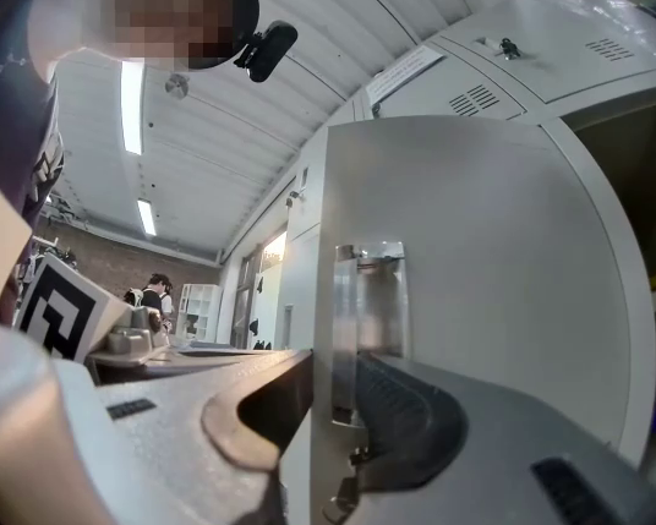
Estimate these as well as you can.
Would you say pixel column 229, row 154 or the spot @ column 365, row 306 is farther from the camera?
Answer:
pixel column 229, row 154
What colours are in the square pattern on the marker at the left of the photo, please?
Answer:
Black and white.
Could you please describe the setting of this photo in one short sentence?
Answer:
It is an indoor room with metal lockers or cabinets, a brick wall and people in the background.
How much further from the lens than pixel column 269, row 168 is pixel column 271, row 218?
Answer:
0.49 m
If you stretched a string from pixel column 282, row 211 straight to the spot @ column 365, row 306, how long would it be?
Answer:
2.40 m
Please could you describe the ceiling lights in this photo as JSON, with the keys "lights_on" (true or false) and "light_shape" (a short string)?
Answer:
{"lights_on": true, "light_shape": "long strips"}
